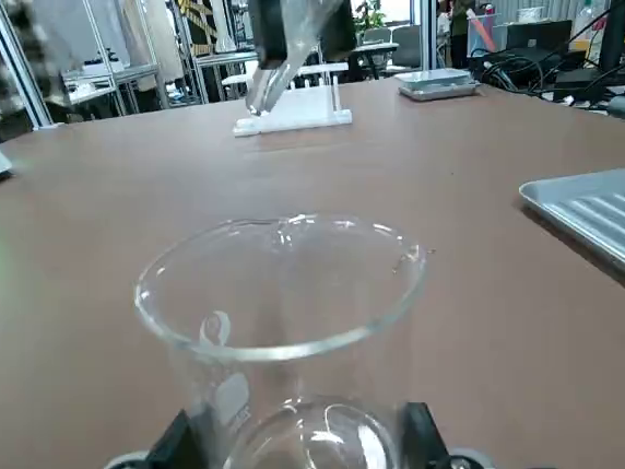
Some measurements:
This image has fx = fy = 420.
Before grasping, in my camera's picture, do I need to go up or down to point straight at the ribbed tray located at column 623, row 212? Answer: up
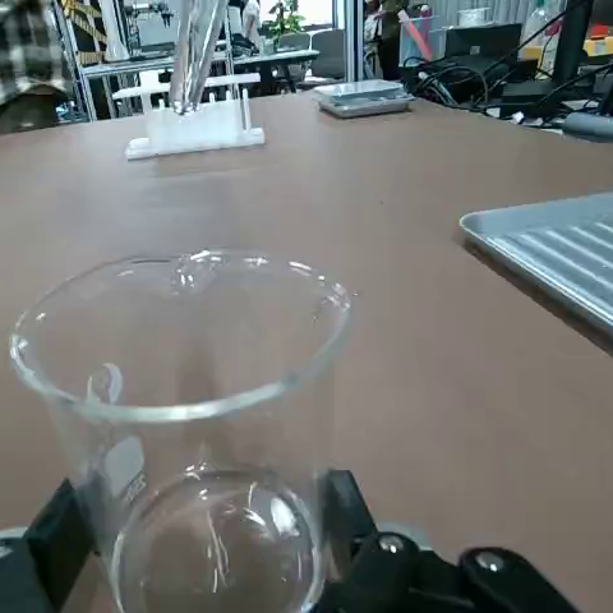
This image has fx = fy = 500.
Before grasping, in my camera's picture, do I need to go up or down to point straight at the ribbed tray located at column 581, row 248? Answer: up
